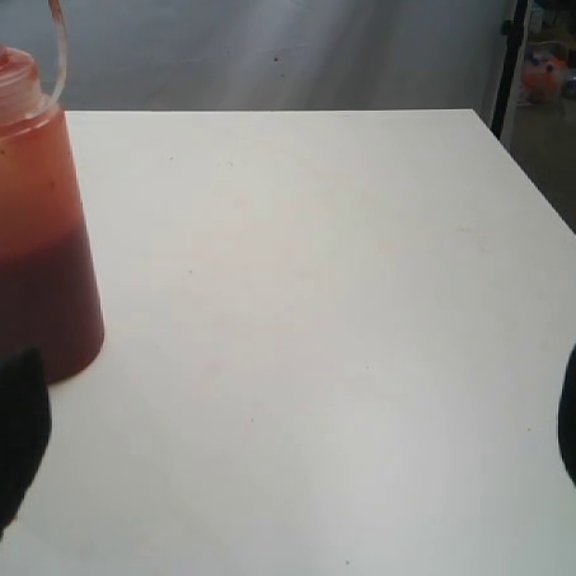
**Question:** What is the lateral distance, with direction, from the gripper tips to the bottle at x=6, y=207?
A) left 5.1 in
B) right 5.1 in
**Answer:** A)

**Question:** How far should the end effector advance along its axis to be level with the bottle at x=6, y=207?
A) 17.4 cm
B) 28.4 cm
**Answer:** A)

